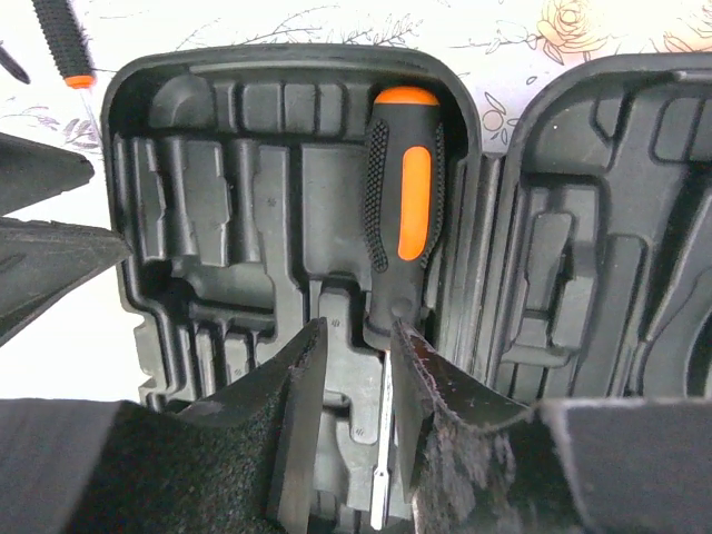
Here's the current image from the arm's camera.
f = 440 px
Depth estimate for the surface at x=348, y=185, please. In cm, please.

16.9

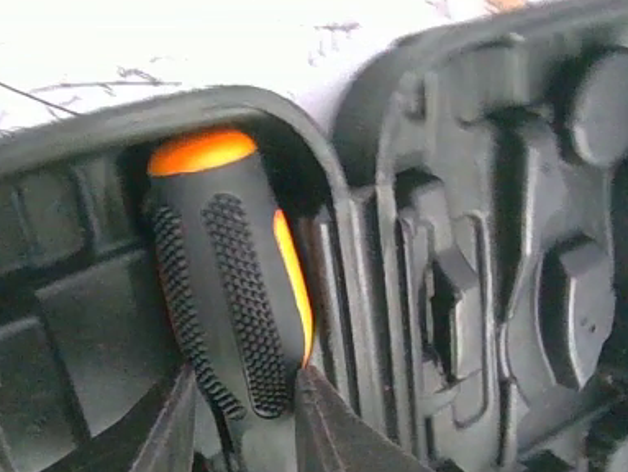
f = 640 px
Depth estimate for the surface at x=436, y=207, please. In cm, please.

17.2

